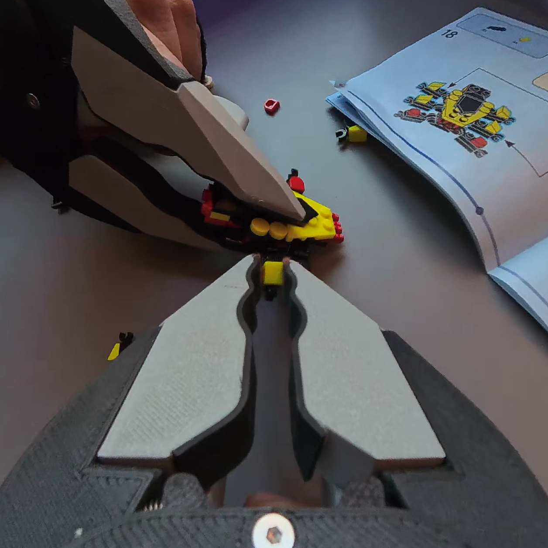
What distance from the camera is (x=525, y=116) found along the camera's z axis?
6.15 inches

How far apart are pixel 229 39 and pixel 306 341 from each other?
0.786 ft

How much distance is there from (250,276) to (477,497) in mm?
84

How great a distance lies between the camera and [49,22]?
0.416 feet

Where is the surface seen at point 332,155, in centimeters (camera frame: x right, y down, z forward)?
(3.1, -6.3, 19.5)

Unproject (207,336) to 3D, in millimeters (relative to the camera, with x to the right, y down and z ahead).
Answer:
(-18, 17, 92)

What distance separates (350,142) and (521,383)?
0.140 metres

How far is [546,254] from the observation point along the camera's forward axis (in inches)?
5.80

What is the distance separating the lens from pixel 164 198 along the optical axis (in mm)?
162

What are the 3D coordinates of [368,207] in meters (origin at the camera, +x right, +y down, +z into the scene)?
(0.047, -0.032, 0.179)

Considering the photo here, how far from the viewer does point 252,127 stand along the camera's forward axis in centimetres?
21.6

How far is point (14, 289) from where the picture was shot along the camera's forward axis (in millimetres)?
209

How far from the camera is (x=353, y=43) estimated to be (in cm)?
22.2

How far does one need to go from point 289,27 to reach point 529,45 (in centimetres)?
13.8

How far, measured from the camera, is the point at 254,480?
0.141 metres

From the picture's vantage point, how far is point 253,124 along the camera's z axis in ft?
0.710

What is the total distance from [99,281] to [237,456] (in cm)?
15.9
